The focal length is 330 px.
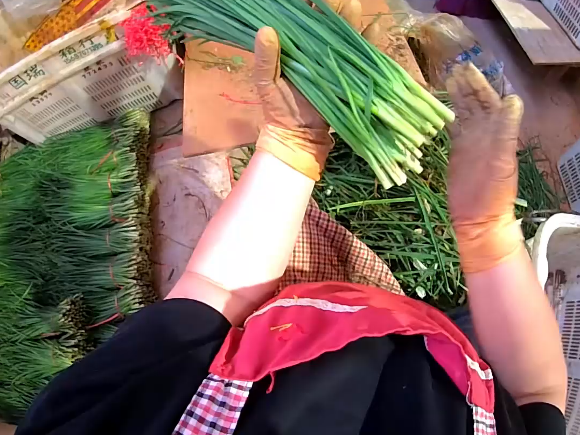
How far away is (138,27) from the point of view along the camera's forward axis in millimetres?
554

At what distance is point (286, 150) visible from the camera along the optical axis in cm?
29.3

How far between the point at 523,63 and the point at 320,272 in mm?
1189

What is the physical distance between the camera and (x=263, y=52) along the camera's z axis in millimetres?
234

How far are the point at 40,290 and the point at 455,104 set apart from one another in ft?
3.69

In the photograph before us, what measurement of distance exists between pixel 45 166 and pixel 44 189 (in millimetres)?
104

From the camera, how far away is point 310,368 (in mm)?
192

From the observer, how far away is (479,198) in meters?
0.24

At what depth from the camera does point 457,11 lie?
958mm

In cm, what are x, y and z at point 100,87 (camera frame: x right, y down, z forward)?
(-52.3, -36.0, 76.2)

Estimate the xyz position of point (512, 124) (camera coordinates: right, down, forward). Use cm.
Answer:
(17.7, -6.7, 20.9)

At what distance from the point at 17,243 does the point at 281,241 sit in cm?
101.3

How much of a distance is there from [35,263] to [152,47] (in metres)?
0.75

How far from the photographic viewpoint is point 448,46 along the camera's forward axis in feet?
2.74

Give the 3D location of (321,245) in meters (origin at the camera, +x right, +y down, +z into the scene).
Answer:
(0.045, 0.040, 0.470)

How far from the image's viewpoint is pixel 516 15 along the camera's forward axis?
0.71 meters

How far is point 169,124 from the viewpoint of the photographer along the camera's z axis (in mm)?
997
